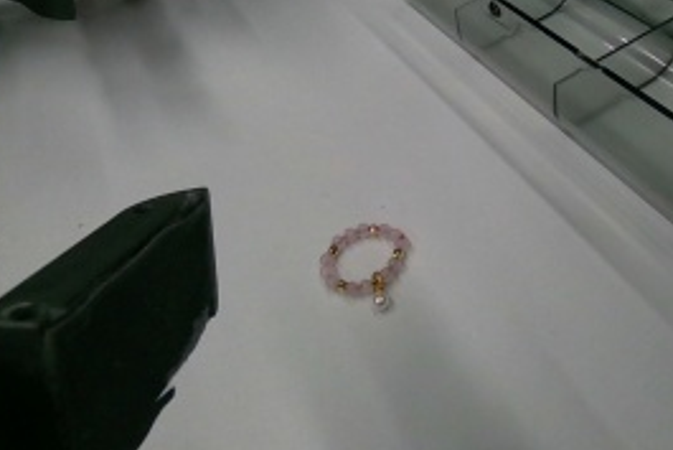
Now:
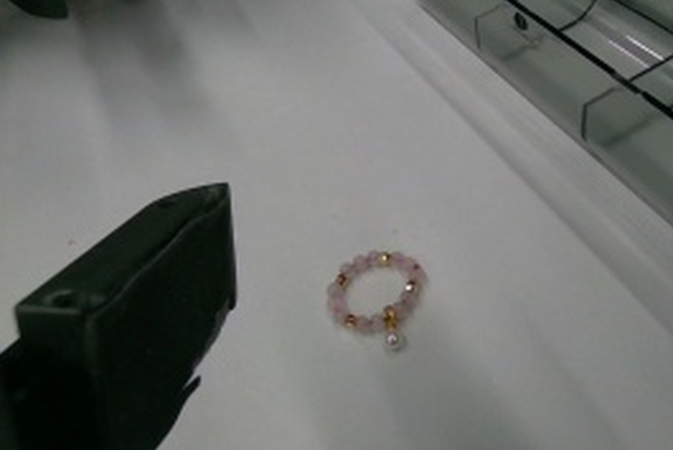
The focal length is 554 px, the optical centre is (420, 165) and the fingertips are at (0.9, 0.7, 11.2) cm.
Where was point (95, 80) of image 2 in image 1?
[99, 78]
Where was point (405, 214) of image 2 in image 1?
[392, 190]
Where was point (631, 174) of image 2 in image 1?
[603, 150]
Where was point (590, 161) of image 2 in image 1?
[563, 138]
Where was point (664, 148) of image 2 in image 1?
[633, 126]
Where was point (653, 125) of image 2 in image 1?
[623, 105]
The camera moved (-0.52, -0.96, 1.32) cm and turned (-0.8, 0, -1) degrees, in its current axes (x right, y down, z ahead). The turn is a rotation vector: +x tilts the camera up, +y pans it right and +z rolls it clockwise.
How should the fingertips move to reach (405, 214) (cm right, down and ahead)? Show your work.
In image 1: (392, 190)
Lens distortion: small
Corrected for the turn = (392, 190) rotated by (0.8, 0, 1) degrees = (392, 182)
Shift in y = 182 - 214 = -32 px
Pixels from centre = 182 - 165 = 17 px
Depth = (focal length * move down - pixels from centre * move ahead) / shift = (554 * (-0.96) - 17 * 1.32) / (-32) = (-531.84 - 22.44) / (-32) = -554.28 / (-32) = 17.3 cm
Right of the camera = (x - centre x) * depth / focal length = (405 - 420) * 17.3 / 554 = -0.5 cm
Down from the camera = (y - centre y) * depth / focal length = (214 - 165) * 17.3 / 554 = 1.5 cm
From the fingertips = (right, down, depth) - fingertips = (-0.5, 1.5, 17.3) - (0.9, 0.7, 11.2) = (-1.4, 0.8, 6.1) cm
Would closing now pinch that exact spot? no
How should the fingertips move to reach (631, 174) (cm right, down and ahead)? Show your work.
In image 1: (603, 150)
Lens distortion: small
Corrected for the turn = (603, 150) rotated by (0.8, 0, 1) degrees = (603, 145)
Shift in y = 145 - 174 = -29 px
Pixels from centre = 145 - 165 = -20 px
Depth = (focal length * move down - pixels from centre * move ahead) / shift = (554 * (-0.96) - (-20) * 1.32) / (-29) = (-531.84 - (-26.4)) / (-29) = -505.44 / (-29) = 17.4 cm
Right of the camera = (x - centre x) * depth / focal length = (631 - 420) * 17.4 / 554 = 6.6 cm
Down from the camera = (y - centre y) * depth / focal length = (174 - 165) * 17.4 / 554 = 0.3 cm
From the fingertips = (right, down, depth) - fingertips = (6.6, 0.3, 17.4) - (0.9, 0.7, 11.2) = (5.7, -0.4, 6.2) cm
Would closing now pinch that exact spot? no
